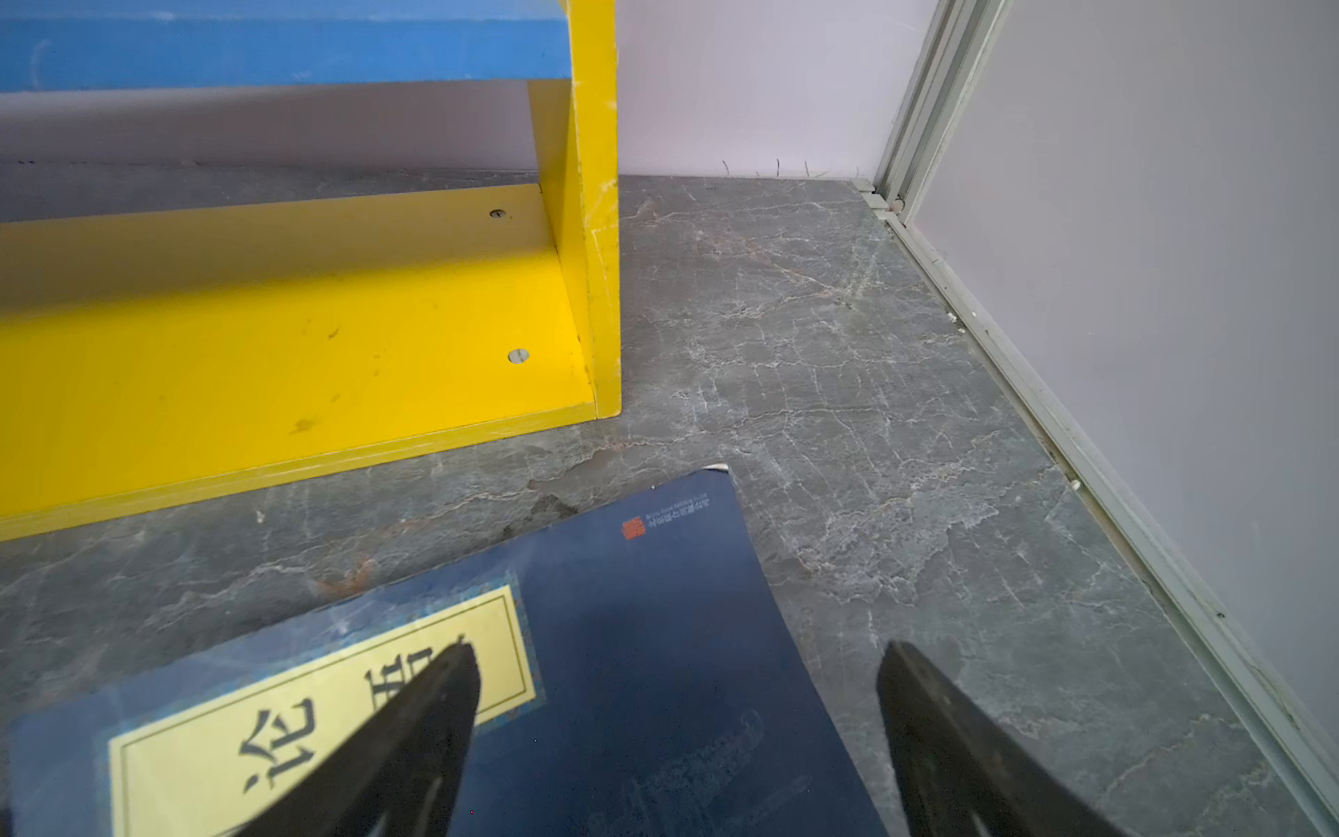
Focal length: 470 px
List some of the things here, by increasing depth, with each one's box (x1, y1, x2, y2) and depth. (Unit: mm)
- dark blue book: [11, 469, 884, 837], 143 mm
- yellow and blue shelf: [0, 0, 621, 539], 208 mm

